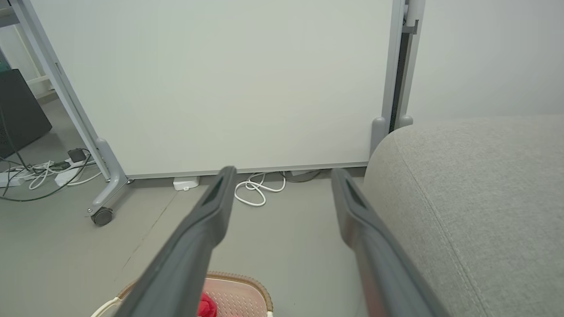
Where along the depth axis is the basket at (x=249, y=291), counting from the camera? Answer in inches. Digits only.
16.6
Can you tell me which is farther away, pixel (x=277, y=69) or pixel (x=136, y=160)?
pixel (x=136, y=160)
Tell me the distance from the viewpoint to pixel (x=450, y=261). Answer in inches. Digits only.
8.8
depth from camera for pixel (x=238, y=260)
Answer in inches. Digits only.
25.1
What's the spatial distance between pixel (x=311, y=195) and the basket at (x=249, y=291)? Answer in inches. Digits only.
17.6
Answer this for the image: pixel (x=194, y=197) closer to the camera than pixel (x=393, y=121)?
No
Is pixel (x=311, y=195) nearer than 70 inches to the camera or not?
Yes
How far apart are pixel (x=136, y=160) and pixel (x=277, y=69) in real space, point to point? Answer in inches. Digits only.
24.4
